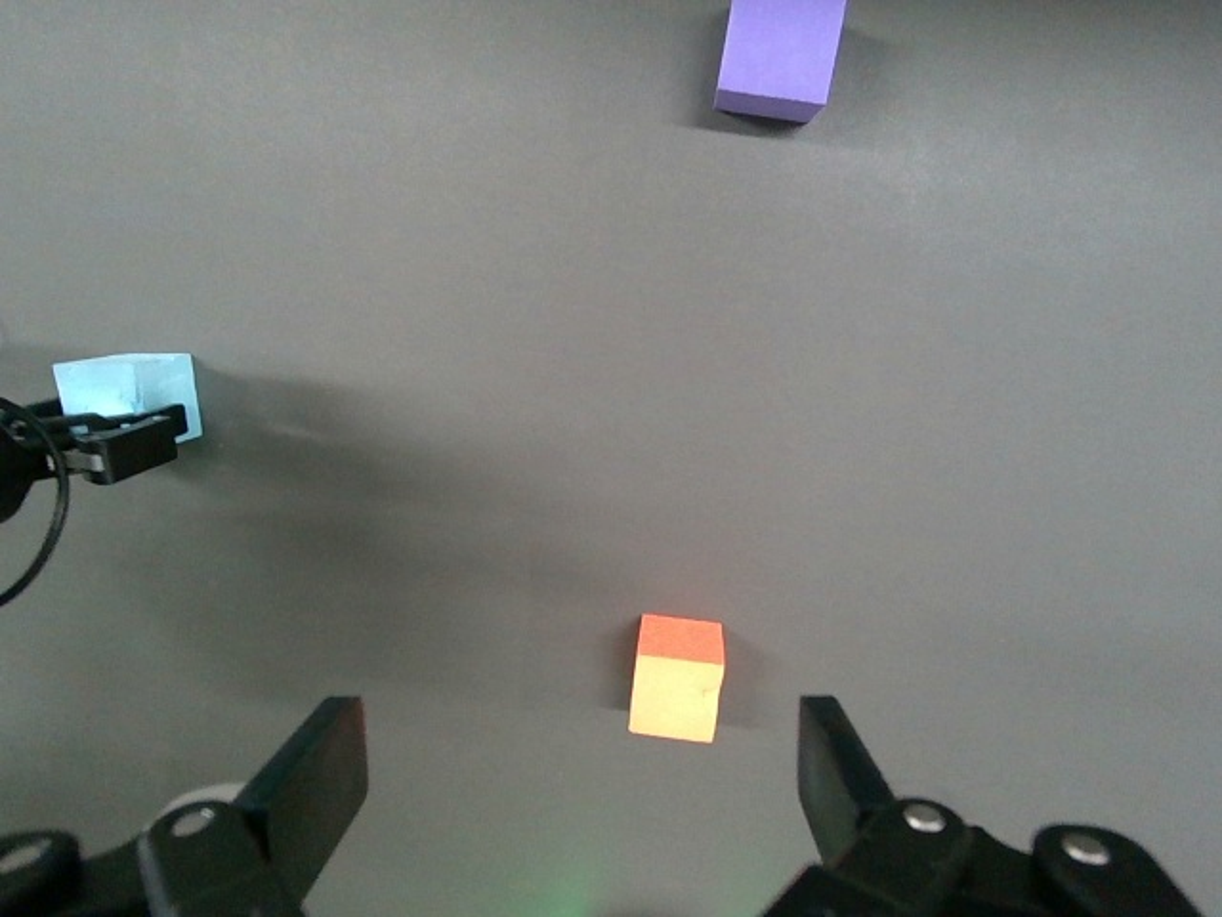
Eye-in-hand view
Scanning the photo from top to bottom, do you reach the purple block at [778, 58] before the light blue block at [128, 383]?
yes

If you rotated the image a full 360 degrees, which side of the light blue block at [128, 383] would the orange block at [680, 650] be on, right or left?
right

If the light blue block at [128, 383] shifted slightly right in the frame, would the horizontal distance between the light blue block at [128, 383] and the orange block at [680, 650] shrink?
yes

Turn the image a quarter turn anticlockwise: which of the purple block at [778, 58] or the light blue block at [128, 383] is then nearer the right-hand edge?
the light blue block

